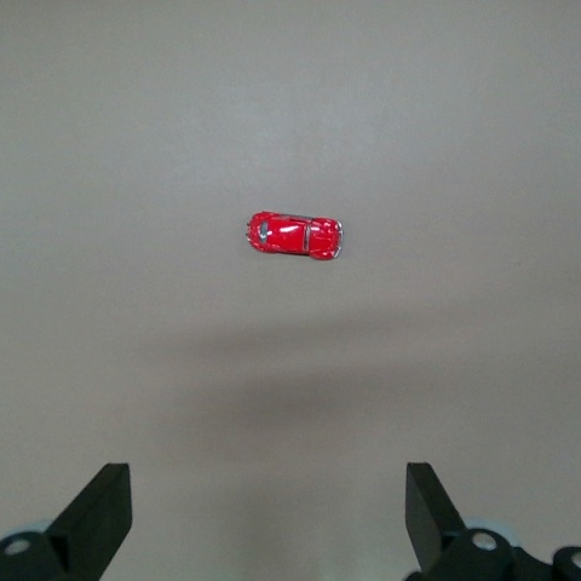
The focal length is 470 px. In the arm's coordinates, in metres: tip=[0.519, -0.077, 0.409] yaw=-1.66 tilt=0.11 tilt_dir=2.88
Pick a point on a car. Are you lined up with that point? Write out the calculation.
Car: pixel (272, 230)
Going straight down, the gripper lands at: (296, 281)
Error right in the picture ≈ -0.025 m
Error up in the picture ≈ 0.064 m
Picture right, in the arm's axes = (cos(yaw), sin(yaw)) = (cos(-1.66), sin(-1.66)) = (-0.089, -0.996)
Picture up, in the arm's axes = (-sin(yaw), cos(yaw)) = (0.996, -0.089)
Move = error right · picture right + error up · picture up = -0.025 · (-0.089, -0.996) + 0.064 · (0.996, -0.089) = (0.066, 0.019) m
New position = tip + move = (0.519, -0.077) + (0.066, 0.019) = (0.585, -0.058) m
Length of the move = √(0.066² + 0.019²) = 0.069 m
Lined up (within 0.02 m)? 0.069 ≥ 0.02, so no
